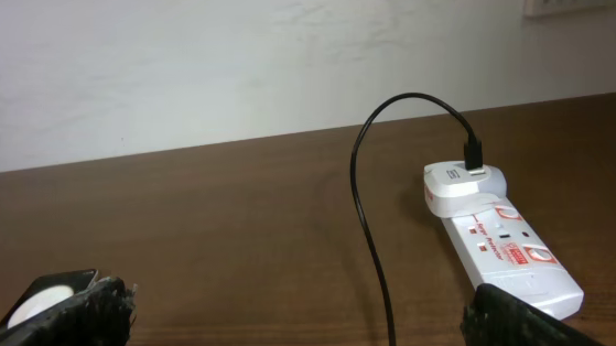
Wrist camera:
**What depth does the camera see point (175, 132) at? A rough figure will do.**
Roughly 25in.

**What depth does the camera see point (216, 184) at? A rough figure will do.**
Roughly 20in.

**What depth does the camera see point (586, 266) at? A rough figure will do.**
Roughly 12in.

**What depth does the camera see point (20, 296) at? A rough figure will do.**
Roughly 14in.

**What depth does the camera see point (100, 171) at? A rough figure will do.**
Roughly 24in.

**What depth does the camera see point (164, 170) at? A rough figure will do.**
Roughly 23in.

